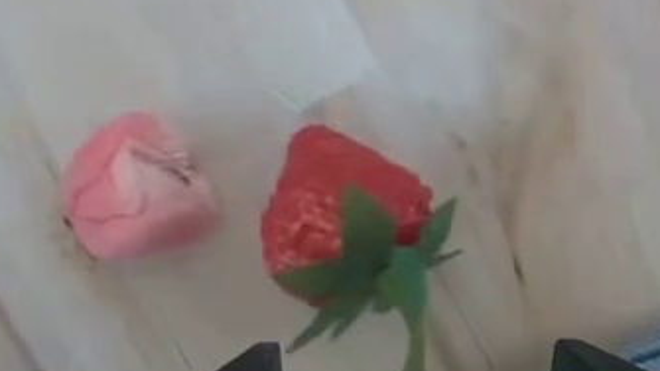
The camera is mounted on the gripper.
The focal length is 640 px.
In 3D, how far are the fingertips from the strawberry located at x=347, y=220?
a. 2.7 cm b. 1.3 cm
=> a
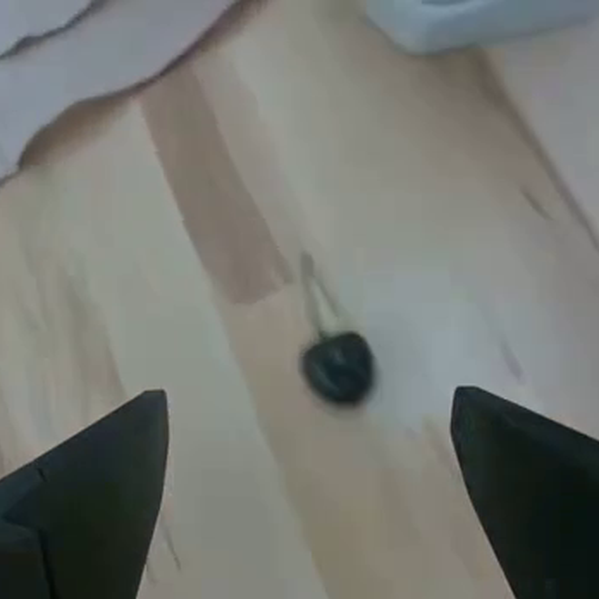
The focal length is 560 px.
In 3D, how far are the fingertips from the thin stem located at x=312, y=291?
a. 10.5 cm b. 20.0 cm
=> a
